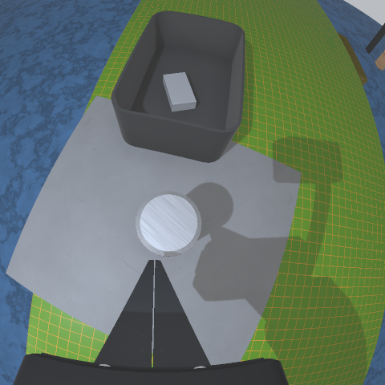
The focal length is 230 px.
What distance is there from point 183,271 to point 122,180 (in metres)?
0.15

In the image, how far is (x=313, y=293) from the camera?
0.31 metres

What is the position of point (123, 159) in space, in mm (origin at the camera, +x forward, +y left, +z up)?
(324, 102, 50)

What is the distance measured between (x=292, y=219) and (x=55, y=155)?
3.809ft

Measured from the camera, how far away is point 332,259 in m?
0.33

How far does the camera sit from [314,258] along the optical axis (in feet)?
1.06

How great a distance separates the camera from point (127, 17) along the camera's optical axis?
4.733ft

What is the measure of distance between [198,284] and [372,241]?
36.0 centimetres

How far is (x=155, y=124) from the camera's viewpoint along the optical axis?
0.865ft

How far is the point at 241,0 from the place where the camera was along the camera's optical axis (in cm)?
51.6

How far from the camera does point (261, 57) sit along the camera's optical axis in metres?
0.43

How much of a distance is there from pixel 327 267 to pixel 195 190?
0.26 meters

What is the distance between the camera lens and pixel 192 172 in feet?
1.09

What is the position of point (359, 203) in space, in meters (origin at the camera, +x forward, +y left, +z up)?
(0.367, -0.333, -0.021)

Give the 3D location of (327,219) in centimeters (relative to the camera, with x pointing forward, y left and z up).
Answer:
(34.6, -23.6, -4.5)

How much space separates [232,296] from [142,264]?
133 mm

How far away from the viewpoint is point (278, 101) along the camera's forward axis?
40.0 centimetres
